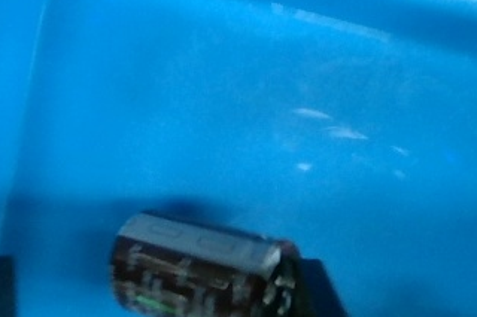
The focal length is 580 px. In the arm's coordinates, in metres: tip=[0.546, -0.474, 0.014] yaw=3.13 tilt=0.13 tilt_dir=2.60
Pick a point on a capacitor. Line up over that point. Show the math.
Capacitor: at (203, 286)
Spot straight below the gripper: (153, 298)
Error right in the image ≈ 0.012 m
Error up in the image ≈ 0.016 m
Image right, in the arm's axes = (cos(yaw), sin(yaw)) = (cos(3.13), sin(3.13)) = (-1.000, 0.012)
Image up, in the arm's axes = (-sin(yaw), cos(yaw)) = (-0.012, -1.000)
Move = error right * image right + error up * image up = 0.012 * (-1.000, 0.012) + 0.016 * (-0.012, -1.000) = (-0.012, -0.016) m
Goal = tip + move = (0.546, -0.474) + (-0.012, -0.016) = (0.534, -0.490) m
Distance to move = sqrt((-0.012)^2 + (-0.016)^2) = 0.02000 m
Lined up already (within 0.02 m)? 0.02000 >= 0.02, so no
